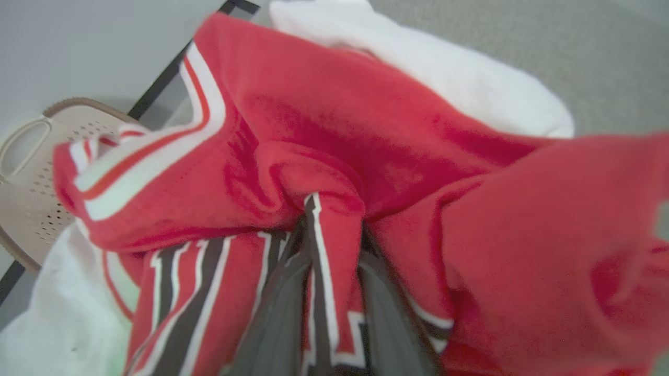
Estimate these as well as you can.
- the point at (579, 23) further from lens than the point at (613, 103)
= yep
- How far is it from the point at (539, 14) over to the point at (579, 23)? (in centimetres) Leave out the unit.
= 3
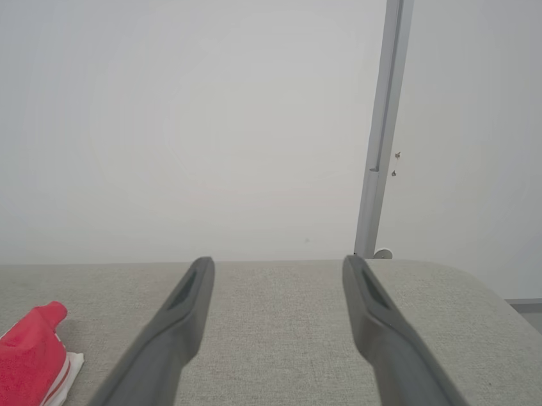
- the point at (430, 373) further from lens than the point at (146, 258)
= nope
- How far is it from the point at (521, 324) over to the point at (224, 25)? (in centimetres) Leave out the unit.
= 58
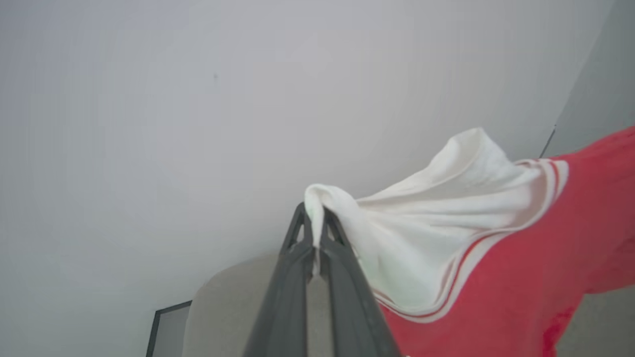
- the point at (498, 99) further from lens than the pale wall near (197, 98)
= yep
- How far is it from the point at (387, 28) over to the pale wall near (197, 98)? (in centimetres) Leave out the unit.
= 31
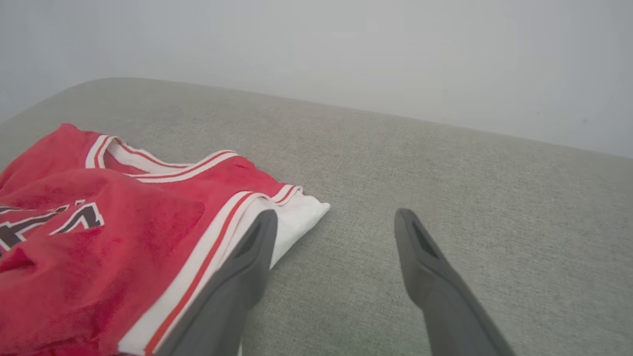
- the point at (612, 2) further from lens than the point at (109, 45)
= nope
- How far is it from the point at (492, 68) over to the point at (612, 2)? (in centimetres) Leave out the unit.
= 15
